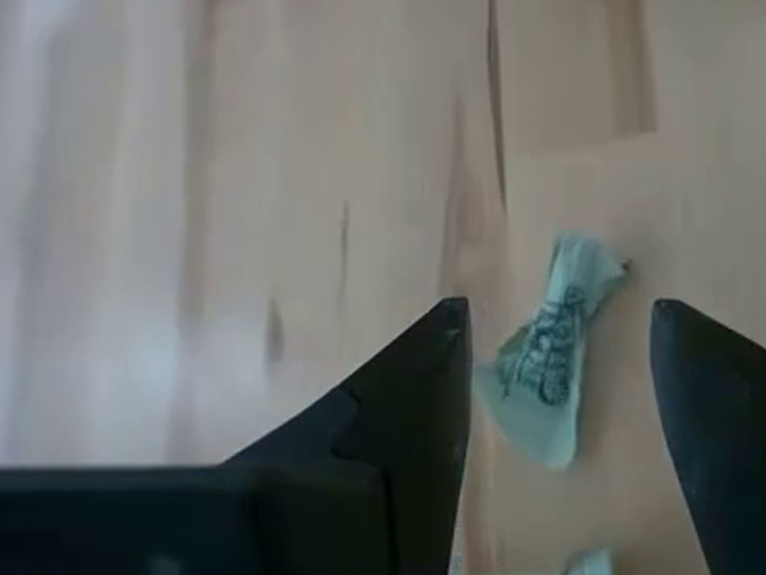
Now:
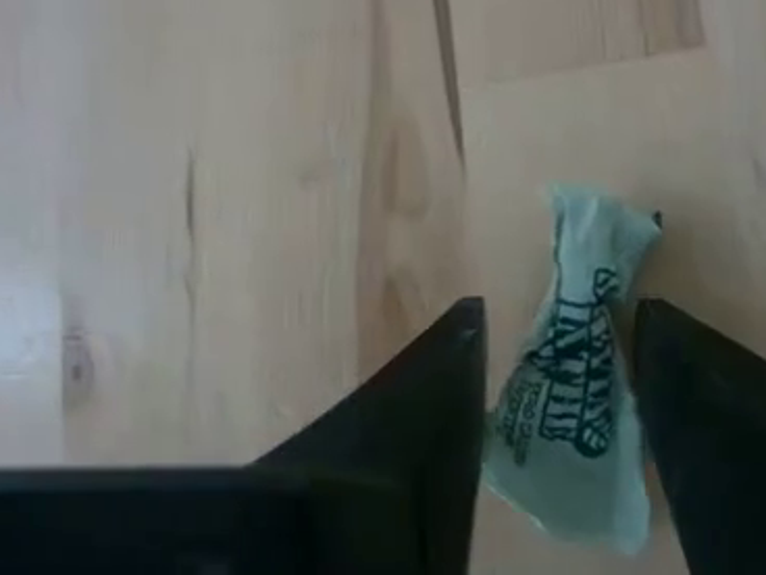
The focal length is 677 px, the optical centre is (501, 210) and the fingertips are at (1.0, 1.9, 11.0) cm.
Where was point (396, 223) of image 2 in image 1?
[465, 248]
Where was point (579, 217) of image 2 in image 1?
[571, 247]
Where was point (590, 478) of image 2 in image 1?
[544, 417]
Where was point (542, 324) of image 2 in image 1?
[536, 312]
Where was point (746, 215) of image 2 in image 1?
[679, 245]
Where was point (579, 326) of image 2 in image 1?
[551, 317]
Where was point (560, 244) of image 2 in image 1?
[554, 265]
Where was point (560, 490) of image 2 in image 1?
[524, 420]
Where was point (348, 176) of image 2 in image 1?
[437, 217]
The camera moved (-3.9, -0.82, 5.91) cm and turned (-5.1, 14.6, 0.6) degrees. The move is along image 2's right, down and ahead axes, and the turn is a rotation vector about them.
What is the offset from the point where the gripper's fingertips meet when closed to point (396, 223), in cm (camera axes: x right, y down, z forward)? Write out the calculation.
Match in image 1: (465, 248)
Lens distortion: small
Corrected for the turn = (465, 248) rotated by (5.1, -14.6, -0.6) degrees = (286, 189)
Shift in x = 286 - 396 = -110 px
Pixels from centre = 286 - 501 = -215 px
Depth = (focal length · move right - pixels from centre · move ahead) / shift = (677 · (-3.9) - (-215) · 5.91) / (-110) = (-2640.3 - (-1270.65)) / (-110) = -1369.65 / (-110) = 12.5 cm
Right of the camera = (x - centre x) · depth / focal length = (396 - 501) · 12.5 / 677 = -1.9 cm
Down from the camera = (y - centre y) · depth / focal length = (223 - 210) · 12.5 / 677 = 0.2 cm
Offset = (right, down, depth) - fingertips = (-1.9, 0.2, 12.5) - (1.0, 1.9, 11.0) = (-2.9, -1.7, 1.5) cm
Between the fingers? no
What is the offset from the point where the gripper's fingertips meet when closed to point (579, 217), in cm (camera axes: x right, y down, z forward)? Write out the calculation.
Match in image 1: (571, 247)
Lens distortion: small
Corrected for the turn = (571, 247) rotated by (5.1, -14.6, -0.6) degrees = (397, 187)
Shift in x = 397 - 579 = -182 px
Pixels from centre = 397 - 501 = -104 px
Depth = (focal length · move right - pixels from centre · move ahead) / shift = (677 · (-3.9) - (-104) · 5.91) / (-182) = (-2640.3 - (-614.64)) / (-182) = -2025.66 / (-182) = 11.1 cm
Right of the camera = (x - centre x) · depth / focal length = (579 - 501) · 11.1 / 677 = 1.3 cm
Down from the camera = (y - centre y) · depth / focal length = (217 - 210) · 11.1 / 677 = 0.1 cm
Offset = (right, down, depth) - fingertips = (1.3, 0.1, 11.1) - (1.0, 1.9, 11.0) = (0.3, -1.8, 0.1) cm
Between the fingers? maybe
